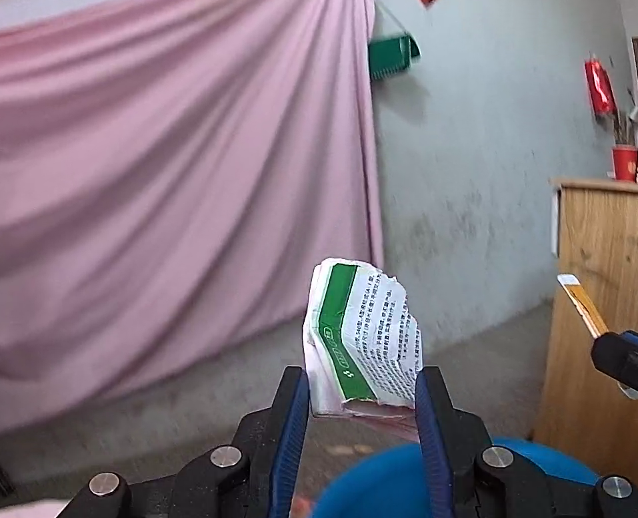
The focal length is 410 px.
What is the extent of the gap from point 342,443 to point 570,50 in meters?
2.500

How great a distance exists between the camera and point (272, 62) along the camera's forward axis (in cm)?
103.7

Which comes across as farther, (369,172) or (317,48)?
(369,172)

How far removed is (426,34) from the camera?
1.348 metres

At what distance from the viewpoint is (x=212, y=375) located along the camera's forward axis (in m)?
1.122

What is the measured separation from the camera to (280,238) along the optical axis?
3.550 feet

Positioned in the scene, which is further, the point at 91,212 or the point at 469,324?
the point at 469,324

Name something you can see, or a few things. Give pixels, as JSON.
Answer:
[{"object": "strip", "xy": [579, 303]}]

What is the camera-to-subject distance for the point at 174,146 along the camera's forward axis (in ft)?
3.082

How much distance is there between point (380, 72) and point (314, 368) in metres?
1.193

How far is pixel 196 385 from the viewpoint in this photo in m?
1.099

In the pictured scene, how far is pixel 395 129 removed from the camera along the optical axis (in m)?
1.332

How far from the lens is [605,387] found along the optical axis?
61.2cm

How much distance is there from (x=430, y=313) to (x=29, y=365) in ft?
4.471

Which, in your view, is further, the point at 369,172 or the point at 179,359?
the point at 369,172

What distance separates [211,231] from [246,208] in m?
0.108

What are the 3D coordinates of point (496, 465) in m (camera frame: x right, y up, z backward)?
(0.034, -0.040, -0.066)

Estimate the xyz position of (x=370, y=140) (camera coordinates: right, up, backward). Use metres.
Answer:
(0.150, 0.357, -1.191)
